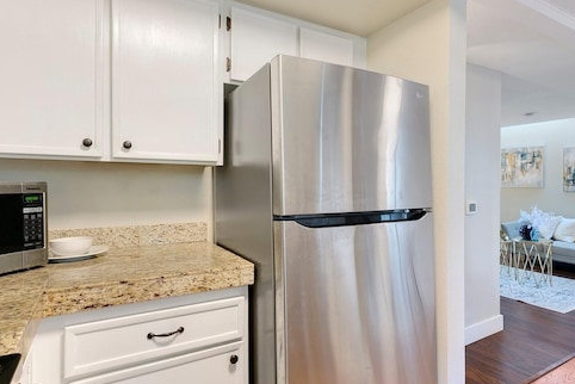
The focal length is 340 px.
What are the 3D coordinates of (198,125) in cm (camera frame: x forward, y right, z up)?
(156, -39, 30)

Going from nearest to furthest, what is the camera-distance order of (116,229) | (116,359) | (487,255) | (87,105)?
(116,359), (87,105), (116,229), (487,255)

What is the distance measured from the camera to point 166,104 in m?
1.50

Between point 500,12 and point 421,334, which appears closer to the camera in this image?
point 421,334

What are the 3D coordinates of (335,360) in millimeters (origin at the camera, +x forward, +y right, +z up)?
(1241, 177, -599)

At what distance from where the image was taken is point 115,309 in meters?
1.14

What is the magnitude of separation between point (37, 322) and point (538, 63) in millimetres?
3774

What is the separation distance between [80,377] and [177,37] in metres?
1.31

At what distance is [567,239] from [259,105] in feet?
18.7

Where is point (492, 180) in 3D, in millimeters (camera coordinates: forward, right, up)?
(2823, 1760, 99)

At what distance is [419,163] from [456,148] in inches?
9.1

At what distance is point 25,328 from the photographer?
83 centimetres

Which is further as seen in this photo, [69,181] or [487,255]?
[487,255]

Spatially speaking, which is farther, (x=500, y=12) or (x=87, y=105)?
(x=500, y=12)

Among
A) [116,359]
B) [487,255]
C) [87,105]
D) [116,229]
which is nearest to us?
[116,359]

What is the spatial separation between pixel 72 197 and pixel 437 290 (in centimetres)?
171

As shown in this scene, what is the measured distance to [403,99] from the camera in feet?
4.60

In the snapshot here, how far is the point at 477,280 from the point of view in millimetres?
2756

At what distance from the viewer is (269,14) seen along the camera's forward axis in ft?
5.63

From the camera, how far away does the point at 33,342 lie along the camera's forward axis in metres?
1.05

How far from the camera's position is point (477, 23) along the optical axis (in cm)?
212

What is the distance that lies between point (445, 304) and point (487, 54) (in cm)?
215

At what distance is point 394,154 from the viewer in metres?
1.38
